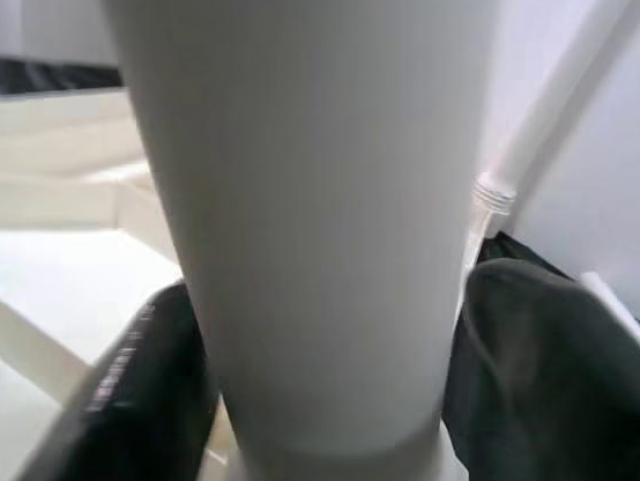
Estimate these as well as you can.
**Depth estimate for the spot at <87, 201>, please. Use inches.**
Approx. 11.2 in.

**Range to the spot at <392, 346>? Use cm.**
Approx. 5.7 cm.

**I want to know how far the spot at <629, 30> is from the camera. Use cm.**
Approx. 40.9 cm.

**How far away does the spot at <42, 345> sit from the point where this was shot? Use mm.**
Approx. 173 mm.

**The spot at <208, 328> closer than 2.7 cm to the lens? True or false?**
False.

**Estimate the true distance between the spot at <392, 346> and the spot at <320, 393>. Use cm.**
Approx. 1.1 cm.

